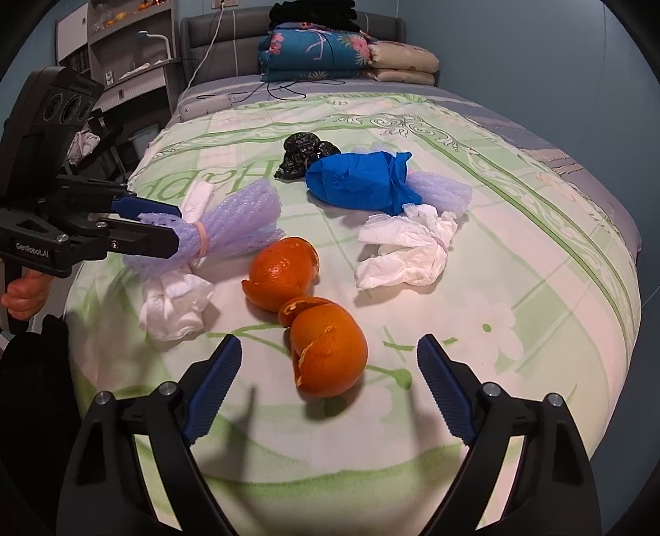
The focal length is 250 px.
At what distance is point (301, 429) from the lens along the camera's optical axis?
11.7cm

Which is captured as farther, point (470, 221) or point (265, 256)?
point (470, 221)

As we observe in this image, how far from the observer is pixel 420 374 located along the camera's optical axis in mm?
137

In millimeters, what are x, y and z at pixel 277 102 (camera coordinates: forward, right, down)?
(611, -151, -478)

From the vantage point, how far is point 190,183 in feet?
0.961

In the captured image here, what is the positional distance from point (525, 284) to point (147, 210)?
0.329 meters

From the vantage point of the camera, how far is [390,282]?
0.589ft

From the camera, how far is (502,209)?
272mm

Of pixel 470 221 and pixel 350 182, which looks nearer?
pixel 350 182

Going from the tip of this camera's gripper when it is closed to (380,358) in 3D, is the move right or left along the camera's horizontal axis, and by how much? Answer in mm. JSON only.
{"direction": "right", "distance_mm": 31}

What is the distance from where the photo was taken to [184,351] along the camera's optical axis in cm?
14.4

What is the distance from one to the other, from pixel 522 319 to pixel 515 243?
10.7cm

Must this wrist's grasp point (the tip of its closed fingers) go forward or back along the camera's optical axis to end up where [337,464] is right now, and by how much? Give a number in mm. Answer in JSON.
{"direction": "back", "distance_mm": 27}

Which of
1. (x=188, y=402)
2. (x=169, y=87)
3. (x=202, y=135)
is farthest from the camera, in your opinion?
(x=169, y=87)

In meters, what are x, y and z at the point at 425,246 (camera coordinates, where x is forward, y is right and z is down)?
(0.185, 0.074, -0.016)

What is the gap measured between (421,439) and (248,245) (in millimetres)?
174

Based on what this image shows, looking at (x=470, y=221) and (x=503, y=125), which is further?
(x=503, y=125)

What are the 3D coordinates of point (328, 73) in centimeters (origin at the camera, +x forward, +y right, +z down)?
(116.5, -0.8, -114.3)

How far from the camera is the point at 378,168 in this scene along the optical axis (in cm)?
24.2

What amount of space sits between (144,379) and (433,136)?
0.583 meters

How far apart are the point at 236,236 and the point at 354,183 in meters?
0.125

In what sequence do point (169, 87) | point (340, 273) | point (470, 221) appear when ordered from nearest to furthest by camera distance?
point (340, 273) → point (470, 221) → point (169, 87)

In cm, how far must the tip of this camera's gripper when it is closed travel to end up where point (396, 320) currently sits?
5.9

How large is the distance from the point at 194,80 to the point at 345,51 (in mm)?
1038

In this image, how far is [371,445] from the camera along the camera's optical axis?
109 millimetres

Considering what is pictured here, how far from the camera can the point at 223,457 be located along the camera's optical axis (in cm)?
10.0

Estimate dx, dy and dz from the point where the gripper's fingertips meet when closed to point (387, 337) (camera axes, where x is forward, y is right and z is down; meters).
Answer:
(0.030, 0.037, 0.009)
